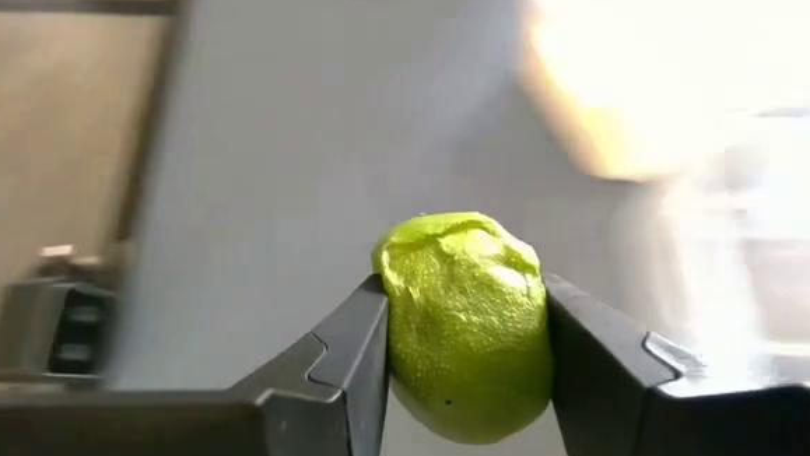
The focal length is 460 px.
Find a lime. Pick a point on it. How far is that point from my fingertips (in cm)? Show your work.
Where the fingertips would meet: at (475, 304), depth ≈ 10.9 cm
Lime: at (469, 351), depth ≈ 8.9 cm
Ahead = object depth - fingertip depth = 8.9 - 10.9 = -2.0 cm
Right of the fingertips ≈ -0.3 cm
Down from the fingertips ≈ 0.6 cm
Distance = √(ahead² + right² + down²) = √((-2.0)² + (-0.3)² + 0.6²) = 2.1 cm
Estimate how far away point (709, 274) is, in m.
0.284
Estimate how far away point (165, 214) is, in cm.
28.4
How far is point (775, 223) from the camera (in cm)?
30.0
